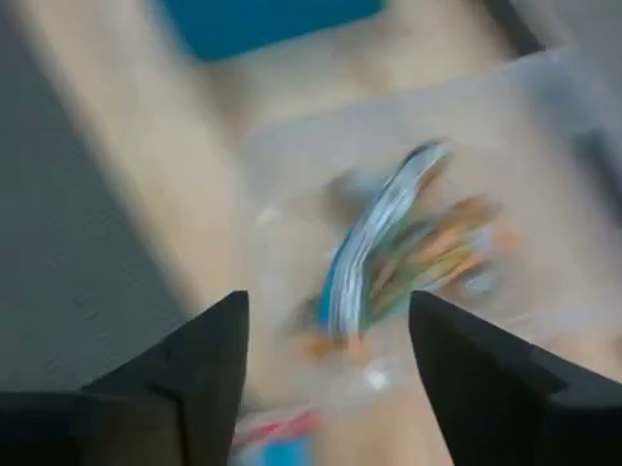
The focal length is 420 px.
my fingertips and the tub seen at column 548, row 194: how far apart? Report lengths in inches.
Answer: About 9.6 inches straight-line.
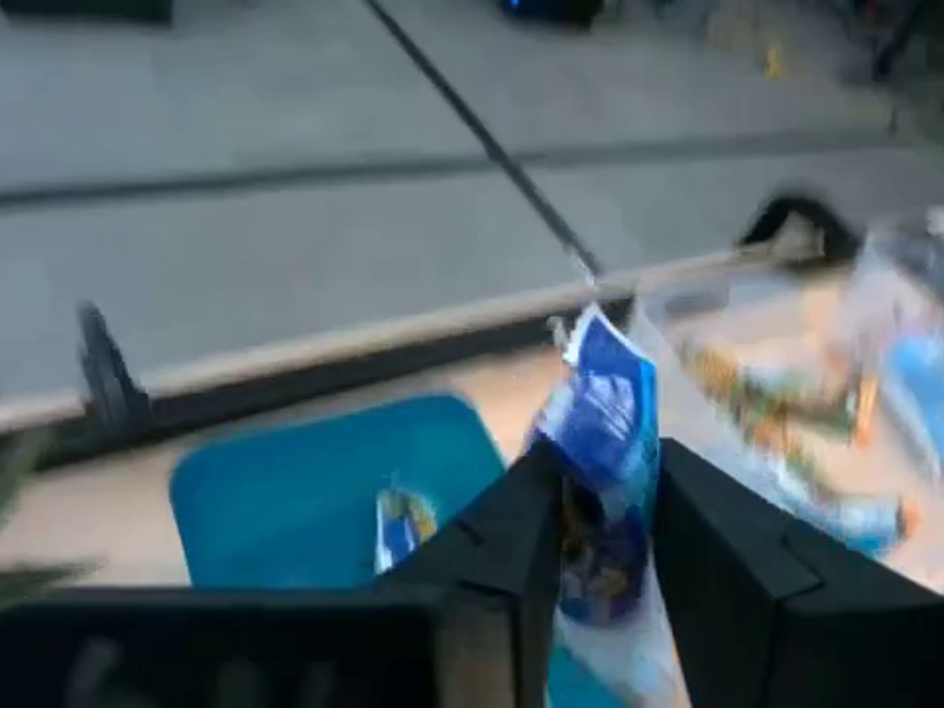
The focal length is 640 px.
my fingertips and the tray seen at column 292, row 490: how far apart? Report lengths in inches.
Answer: About 8.9 inches straight-line.
